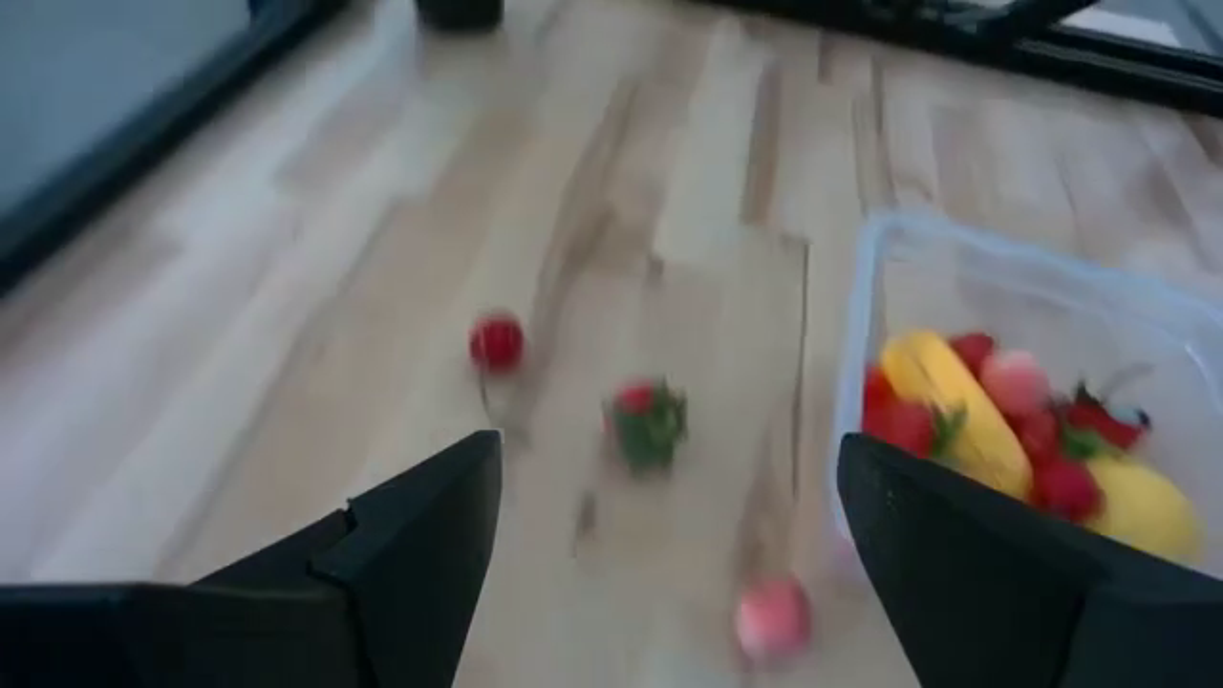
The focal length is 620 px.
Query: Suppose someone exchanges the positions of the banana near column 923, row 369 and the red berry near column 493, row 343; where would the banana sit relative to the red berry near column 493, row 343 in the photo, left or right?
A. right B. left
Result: B
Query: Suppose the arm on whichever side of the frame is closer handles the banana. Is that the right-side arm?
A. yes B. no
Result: A
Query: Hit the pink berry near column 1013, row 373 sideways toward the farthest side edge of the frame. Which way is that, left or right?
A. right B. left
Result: B
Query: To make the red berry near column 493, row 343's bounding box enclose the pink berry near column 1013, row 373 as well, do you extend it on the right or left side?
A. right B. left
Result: A
